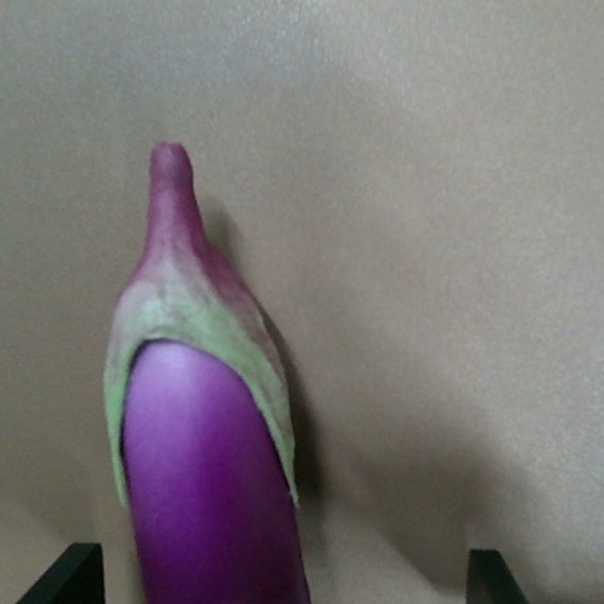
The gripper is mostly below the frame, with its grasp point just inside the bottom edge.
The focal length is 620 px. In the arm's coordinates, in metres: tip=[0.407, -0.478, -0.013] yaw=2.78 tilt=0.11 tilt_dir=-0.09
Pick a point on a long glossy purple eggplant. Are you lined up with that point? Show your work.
Long glossy purple eggplant: pixel (195, 380)
Spot straight below the gripper: (286, 584)
Gap right in the picture ≈ -0.008 m
Gap up in the picture ≈ 0.063 m
Picture right, in the arm's axes = (cos(yaw), sin(yaw)) = (cos(2.78), sin(2.78)) = (-0.935, 0.354)
Picture up, in the arm's axes = (-sin(yaw), cos(yaw)) = (-0.354, -0.935)
Move = gap right · picture right + gap up · picture up = -0.008 · (-0.935, 0.354) + 0.063 · (-0.354, -0.935) = (-0.015, -0.062) m
Goal = tip + move = (0.407, -0.478) + (-0.015, -0.062) = (0.392, -0.540) m
Distance to move = √((-0.015)² + (-0.062)²) = 0.064 m
Lined up (within 0.02 m)? 0.064 ≥ 0.02, so no
